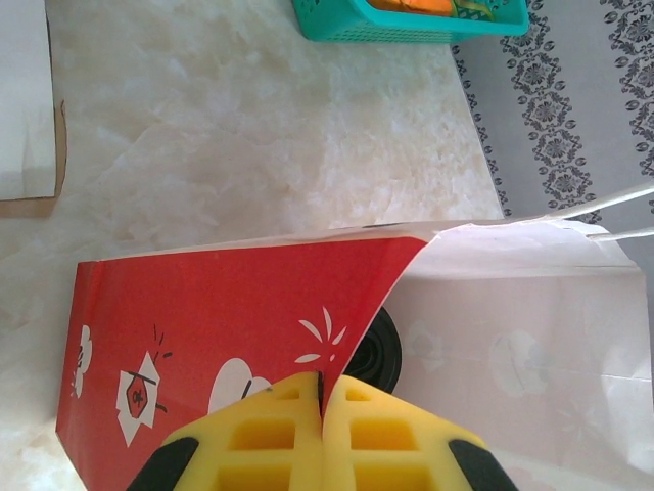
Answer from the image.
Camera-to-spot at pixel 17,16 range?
9.6 inches
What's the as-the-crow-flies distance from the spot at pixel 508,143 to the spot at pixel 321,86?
15.8 inches
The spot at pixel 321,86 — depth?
17.1 inches
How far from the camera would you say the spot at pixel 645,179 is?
22.3 inches
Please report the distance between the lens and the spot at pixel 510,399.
9.4 inches
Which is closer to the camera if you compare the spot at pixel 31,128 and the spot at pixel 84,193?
The spot at pixel 31,128
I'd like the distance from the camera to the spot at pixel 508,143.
26.8 inches
